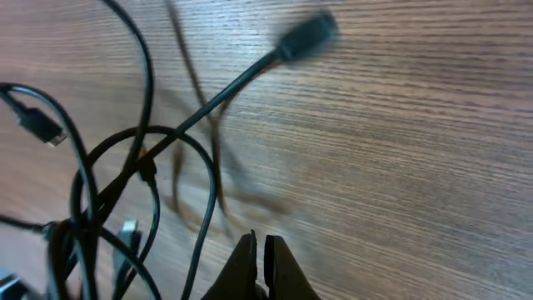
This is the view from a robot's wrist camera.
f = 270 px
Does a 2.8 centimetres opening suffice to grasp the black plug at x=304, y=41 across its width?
yes
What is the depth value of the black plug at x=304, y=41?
14.7 centimetres
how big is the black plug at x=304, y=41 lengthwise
3.5 centimetres
